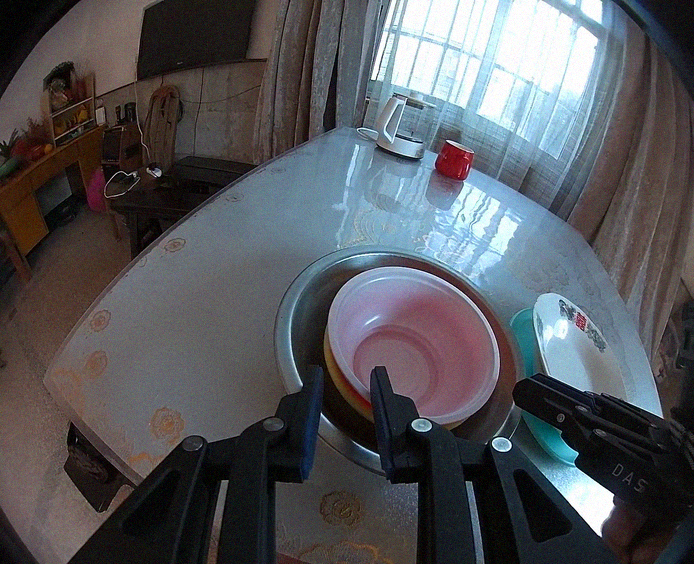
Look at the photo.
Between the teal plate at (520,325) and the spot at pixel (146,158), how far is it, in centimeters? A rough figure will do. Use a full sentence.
The distance from the spot at pixel (146,158) to the teal plate at (520,325) is 206 cm.
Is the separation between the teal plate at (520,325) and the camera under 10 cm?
no
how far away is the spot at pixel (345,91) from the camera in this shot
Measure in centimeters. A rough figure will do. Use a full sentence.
The spot at pixel (345,91) sits 80 cm from the camera.
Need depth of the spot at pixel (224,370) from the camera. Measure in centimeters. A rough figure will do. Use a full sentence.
The estimated depth of the spot at pixel (224,370) from the camera is 18 cm.
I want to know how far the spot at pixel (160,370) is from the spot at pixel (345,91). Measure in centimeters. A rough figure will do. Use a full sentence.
The spot at pixel (345,91) lies at a distance from the spot at pixel (160,370) of about 109 cm.
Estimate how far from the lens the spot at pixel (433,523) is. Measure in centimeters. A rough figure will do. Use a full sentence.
The z-distance from the camera to the spot at pixel (433,523) is 4 cm.
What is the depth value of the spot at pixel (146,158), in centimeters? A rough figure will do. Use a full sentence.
The camera sees the spot at pixel (146,158) at a depth of 121 cm.
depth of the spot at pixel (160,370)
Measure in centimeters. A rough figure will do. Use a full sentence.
The depth at the spot at pixel (160,370) is 16 cm.
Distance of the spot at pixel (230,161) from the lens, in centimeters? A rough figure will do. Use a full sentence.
The distance between the lens and the spot at pixel (230,161) is 124 cm.
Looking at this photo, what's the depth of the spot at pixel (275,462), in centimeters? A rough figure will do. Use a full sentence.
Relative to the camera, the spot at pixel (275,462) sits at a depth of 6 cm.
